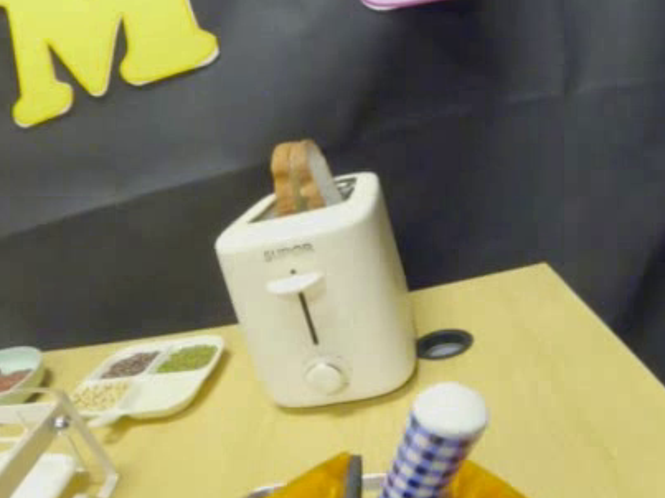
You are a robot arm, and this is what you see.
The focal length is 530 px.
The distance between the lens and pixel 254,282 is 37.8 centimeters.
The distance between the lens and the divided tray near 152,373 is 52.4 centimeters.
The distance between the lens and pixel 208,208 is 71.1 centimeters.
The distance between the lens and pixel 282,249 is 36.8 centimeters.
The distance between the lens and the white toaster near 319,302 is 37.4 centimeters.
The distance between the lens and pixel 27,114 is 69.2 centimeters.
